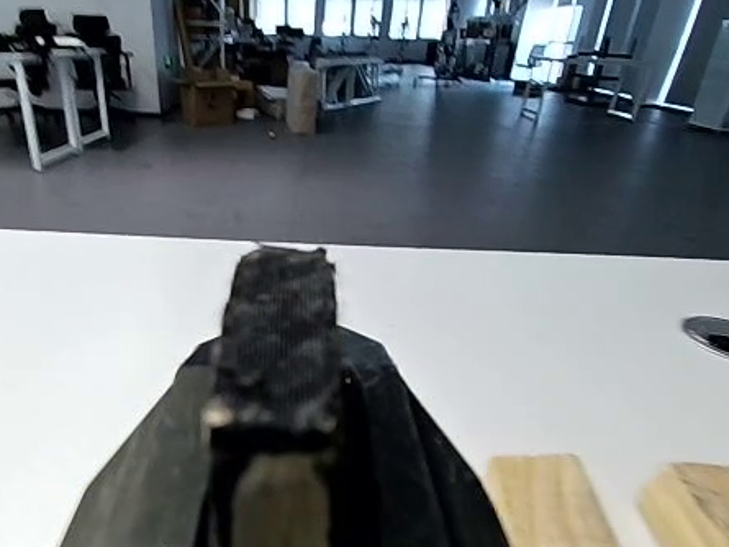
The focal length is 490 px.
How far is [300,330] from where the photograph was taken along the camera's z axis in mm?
65

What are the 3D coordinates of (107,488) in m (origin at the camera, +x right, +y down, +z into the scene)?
(-0.033, 0.027, 0.058)

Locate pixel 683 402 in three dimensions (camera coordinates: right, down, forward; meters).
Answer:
(0.177, 0.073, 0.295)

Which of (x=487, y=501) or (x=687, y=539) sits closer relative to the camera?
(x=487, y=501)

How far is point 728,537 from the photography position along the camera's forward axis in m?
0.186

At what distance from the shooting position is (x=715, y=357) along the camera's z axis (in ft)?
1.109

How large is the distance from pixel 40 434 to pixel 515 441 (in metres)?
0.233

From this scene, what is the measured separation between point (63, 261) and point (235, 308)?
0.380 metres

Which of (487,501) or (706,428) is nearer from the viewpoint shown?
(487,501)

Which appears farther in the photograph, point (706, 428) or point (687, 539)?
point (706, 428)

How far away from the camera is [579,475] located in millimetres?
207

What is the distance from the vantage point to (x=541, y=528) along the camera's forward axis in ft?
0.593

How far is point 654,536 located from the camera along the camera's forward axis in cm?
20.4

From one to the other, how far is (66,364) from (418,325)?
0.220 metres

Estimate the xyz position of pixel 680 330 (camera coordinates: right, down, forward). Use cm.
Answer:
(21.2, 4.0, 36.2)

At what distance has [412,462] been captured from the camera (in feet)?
0.203

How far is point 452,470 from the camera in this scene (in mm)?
63

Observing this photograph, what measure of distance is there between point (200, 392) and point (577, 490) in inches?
7.10

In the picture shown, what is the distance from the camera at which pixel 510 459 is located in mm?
210

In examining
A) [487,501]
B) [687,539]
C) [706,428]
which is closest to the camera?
[487,501]

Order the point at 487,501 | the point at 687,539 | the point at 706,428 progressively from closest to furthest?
the point at 487,501 → the point at 687,539 → the point at 706,428

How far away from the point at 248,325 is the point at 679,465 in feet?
0.718
